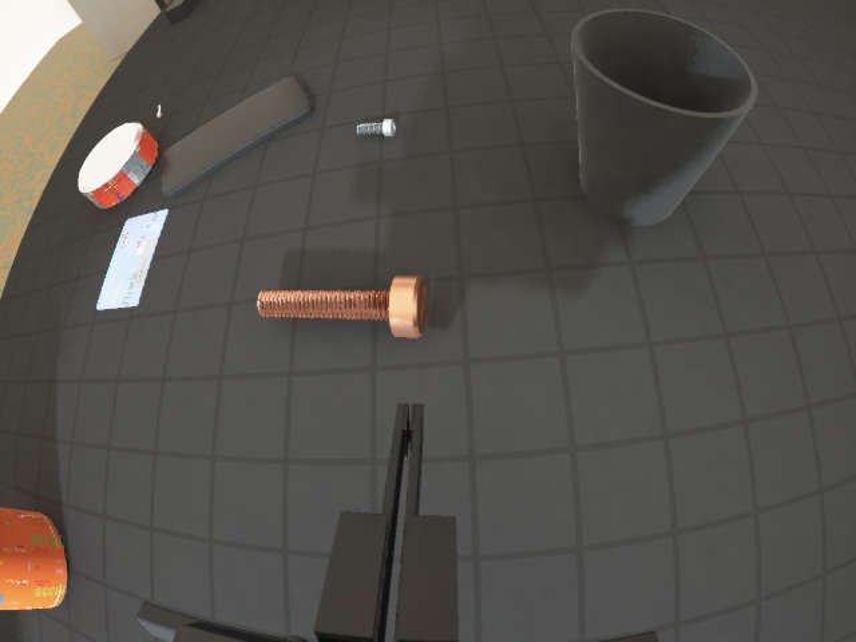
In this image, is the bolt at column 355, row 305 less than 3.3 cm from the tips of the fingers? Return a boolean.

False

Of the bolt at column 377, row 129 and the cup at column 641, row 133, which is nearer to your fingertips?

cup

State whether the card at column 131, row 261 appears left or right of the gripper.

left

What's the spacing between the jaw tips and the phone at column 233, row 134? Use centimeters. Just the number.

28.2

Should the jaws be shifted right to match up with the can at column 118, row 165? Return a boolean.

False

how far is the point at column 657, row 42 away from the gripper tips
Use centimeters. Just the number.

23.0

Tool tip moves 30 cm along its heading. Still short of the can at column 118, row 165 afterwards? Return a boolean.

False

